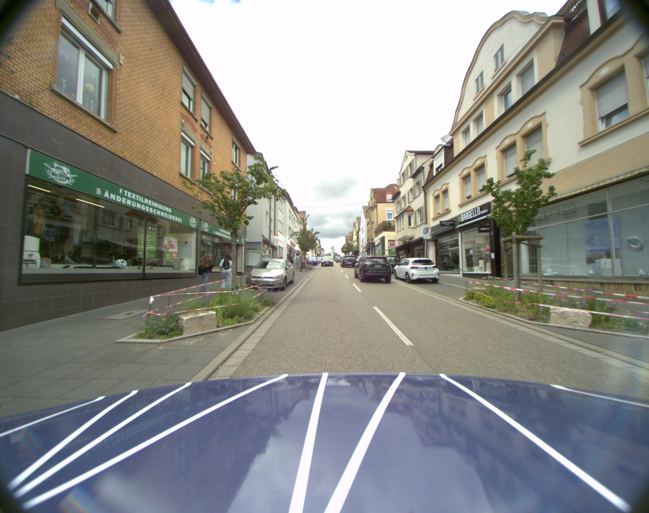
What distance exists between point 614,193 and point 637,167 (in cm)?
95

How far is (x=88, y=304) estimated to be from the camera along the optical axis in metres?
6.04

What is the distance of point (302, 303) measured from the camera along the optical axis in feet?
27.7

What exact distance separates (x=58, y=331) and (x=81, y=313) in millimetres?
1131

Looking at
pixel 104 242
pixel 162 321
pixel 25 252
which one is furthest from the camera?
pixel 104 242

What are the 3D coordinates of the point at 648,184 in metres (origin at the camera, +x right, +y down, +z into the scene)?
(9.63, -2.22, 6.80)

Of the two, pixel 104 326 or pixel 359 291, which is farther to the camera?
pixel 359 291

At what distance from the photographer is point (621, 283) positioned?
7143mm

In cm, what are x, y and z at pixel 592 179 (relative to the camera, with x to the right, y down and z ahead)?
(923, -274, 790)

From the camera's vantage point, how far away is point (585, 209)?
8707 mm

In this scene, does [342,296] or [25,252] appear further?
[342,296]

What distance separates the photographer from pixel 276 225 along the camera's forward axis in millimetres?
29950

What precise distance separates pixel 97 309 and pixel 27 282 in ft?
5.69

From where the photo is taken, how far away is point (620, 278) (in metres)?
7.62

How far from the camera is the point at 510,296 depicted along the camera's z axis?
21.9 feet

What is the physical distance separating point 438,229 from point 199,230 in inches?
685

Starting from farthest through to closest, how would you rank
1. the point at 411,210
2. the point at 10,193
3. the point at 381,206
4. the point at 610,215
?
the point at 381,206
the point at 411,210
the point at 610,215
the point at 10,193

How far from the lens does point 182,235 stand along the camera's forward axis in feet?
36.1

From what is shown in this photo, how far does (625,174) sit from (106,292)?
15.9 m

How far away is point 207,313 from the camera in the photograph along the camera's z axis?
17.1ft

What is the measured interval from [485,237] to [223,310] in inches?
670

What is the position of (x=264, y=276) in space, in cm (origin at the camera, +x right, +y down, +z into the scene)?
(-275, 77, 1014)
